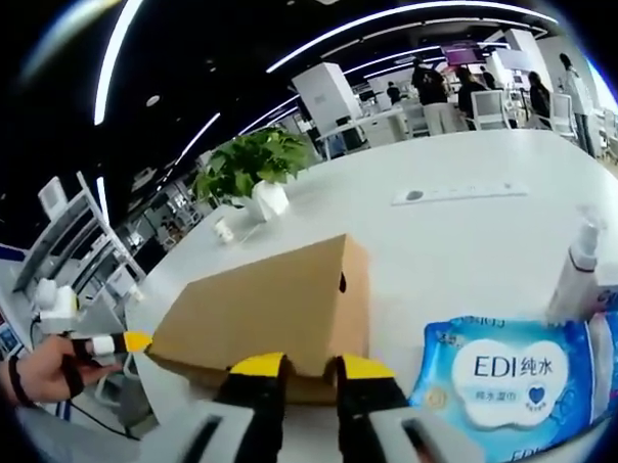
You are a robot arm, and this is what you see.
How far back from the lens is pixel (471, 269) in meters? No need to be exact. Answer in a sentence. The estimated depth of pixel (471, 269) from the camera is 0.21 meters.
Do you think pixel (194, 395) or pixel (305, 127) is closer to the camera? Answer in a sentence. Comparing how far pixel (194, 395) and pixel (305, 127) are from the camera, the nearer is pixel (194, 395).
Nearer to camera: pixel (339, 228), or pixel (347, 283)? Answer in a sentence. Of pixel (339, 228) and pixel (347, 283), the one in front from the camera's view is pixel (347, 283).
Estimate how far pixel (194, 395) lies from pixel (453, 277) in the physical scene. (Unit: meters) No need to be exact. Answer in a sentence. The Euclidean distance from pixel (453, 277) to pixel (194, 395) measures 0.40 meters.
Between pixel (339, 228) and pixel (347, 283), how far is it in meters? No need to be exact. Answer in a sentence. The distance from pixel (347, 283) to pixel (339, 228) is 0.30 meters.
